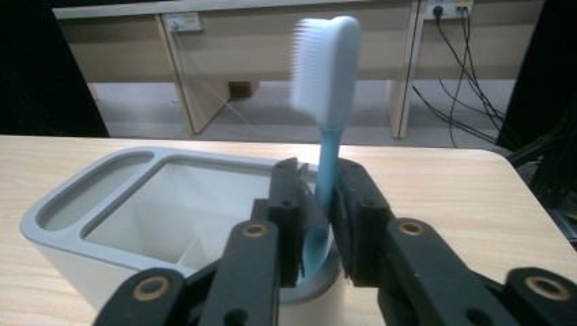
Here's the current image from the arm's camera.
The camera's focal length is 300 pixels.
**Quick one: depth of the spot at (x=286, y=55) (metres)?**
approx. 1.44 m

**Find the distance between the toothbrush and the camera. Use metres. If something is missing from the image, reply can't see it.**
approx. 0.07 m

**From the camera, how far is the spot at (x=203, y=87) (metres)?**
approx. 1.76 m

